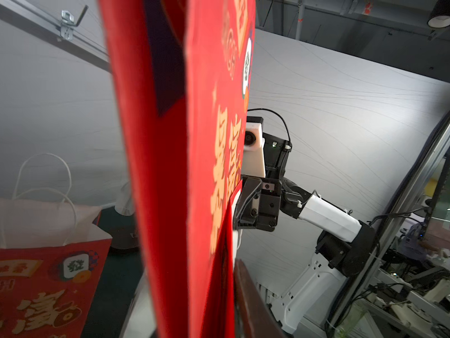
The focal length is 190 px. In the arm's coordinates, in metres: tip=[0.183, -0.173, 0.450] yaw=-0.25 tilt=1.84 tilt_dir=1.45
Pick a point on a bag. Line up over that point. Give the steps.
Bag: at (29, 249)
Spot straight below the gripper: (216, 270)
Gap right in the picture ≈ -0.205 m
Gap up in the picture ≈ 0.153 m
Picture right, in the arm's axes = (cos(yaw), sin(yaw)) = (cos(-0.25), sin(-0.25)) = (0.969, -0.247)
Picture up, in the arm's axes = (-sin(yaw), cos(yaw)) = (0.247, 0.969)
Move = gap right × picture right + gap up × picture up = -0.205 × (0.969, -0.247) + 0.153 × (0.247, 0.969) = (-0.161, 0.199) m
New position = tip + move = (0.183, -0.173) + (-0.161, 0.199) = (0.022, 0.026) m
Length of the move = √((-0.161)² + 0.199²) = 0.256 m
Lined up to begin with (within 0.02 m)? 0.256 ≥ 0.02, so no
